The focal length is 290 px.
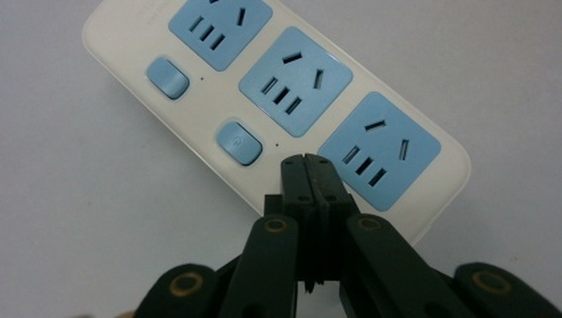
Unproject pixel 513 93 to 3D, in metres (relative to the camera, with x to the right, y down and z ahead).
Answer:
(0.109, -0.031, 0.134)

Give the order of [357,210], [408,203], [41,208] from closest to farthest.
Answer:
1. [357,210]
2. [408,203]
3. [41,208]

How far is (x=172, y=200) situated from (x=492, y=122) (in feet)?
0.526

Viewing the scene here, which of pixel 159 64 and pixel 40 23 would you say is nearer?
pixel 159 64

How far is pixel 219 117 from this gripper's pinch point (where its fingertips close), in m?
0.043

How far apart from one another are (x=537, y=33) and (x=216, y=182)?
6.65 inches

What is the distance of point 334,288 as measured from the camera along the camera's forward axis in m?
0.133

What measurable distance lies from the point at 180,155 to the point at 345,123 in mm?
86

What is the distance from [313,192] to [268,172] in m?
0.035

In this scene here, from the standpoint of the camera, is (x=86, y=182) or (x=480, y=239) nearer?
(x=480, y=239)

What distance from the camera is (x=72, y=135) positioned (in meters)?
0.157

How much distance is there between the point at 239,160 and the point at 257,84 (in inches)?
1.26

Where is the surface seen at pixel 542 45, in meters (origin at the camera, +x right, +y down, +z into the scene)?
(0.122, -0.053, 0.134)

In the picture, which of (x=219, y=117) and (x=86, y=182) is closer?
(x=219, y=117)

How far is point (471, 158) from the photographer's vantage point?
13.4 cm

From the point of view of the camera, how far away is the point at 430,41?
140 mm

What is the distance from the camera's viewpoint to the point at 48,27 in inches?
6.46

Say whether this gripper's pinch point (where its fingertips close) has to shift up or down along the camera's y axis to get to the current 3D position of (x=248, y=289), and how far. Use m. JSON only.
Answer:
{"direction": "down", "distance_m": 0.016}

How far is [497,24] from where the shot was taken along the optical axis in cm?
13.7

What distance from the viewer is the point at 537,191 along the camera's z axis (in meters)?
0.131

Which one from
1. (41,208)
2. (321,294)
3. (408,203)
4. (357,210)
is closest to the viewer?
(357,210)

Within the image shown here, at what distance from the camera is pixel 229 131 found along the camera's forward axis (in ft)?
0.376

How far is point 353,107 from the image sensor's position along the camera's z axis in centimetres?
11.4

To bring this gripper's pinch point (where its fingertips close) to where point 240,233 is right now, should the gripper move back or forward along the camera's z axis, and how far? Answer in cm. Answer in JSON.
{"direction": "forward", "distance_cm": 2.9}

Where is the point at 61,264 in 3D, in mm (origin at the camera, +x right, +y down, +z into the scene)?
(-117, 56, 152)

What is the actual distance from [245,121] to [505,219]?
126mm

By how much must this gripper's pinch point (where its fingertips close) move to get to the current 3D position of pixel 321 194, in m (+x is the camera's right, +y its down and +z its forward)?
(0.002, 0.002, -0.034)
